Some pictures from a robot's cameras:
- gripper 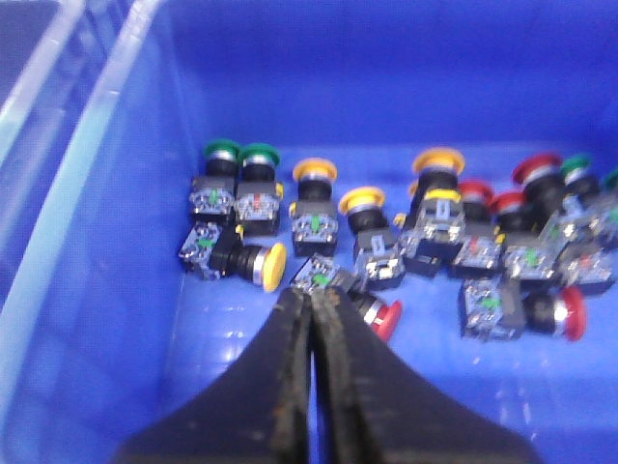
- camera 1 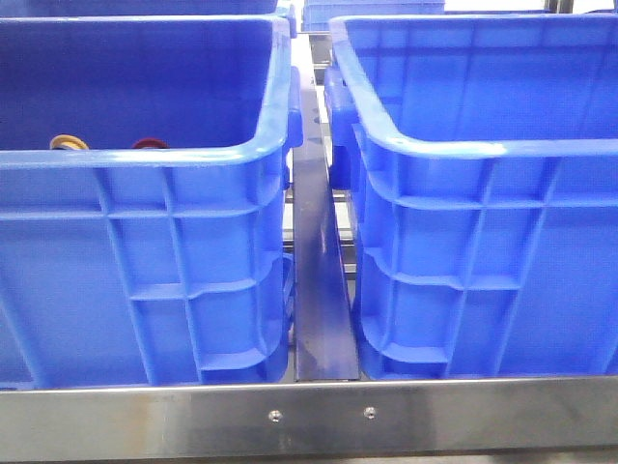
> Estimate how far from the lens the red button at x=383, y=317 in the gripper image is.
33.2 cm
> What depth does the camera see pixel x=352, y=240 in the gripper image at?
38.9 cm
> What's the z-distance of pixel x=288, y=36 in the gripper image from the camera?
35.9 cm
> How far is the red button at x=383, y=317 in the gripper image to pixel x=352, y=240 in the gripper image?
7.8 cm
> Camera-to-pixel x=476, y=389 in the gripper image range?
32.3 cm
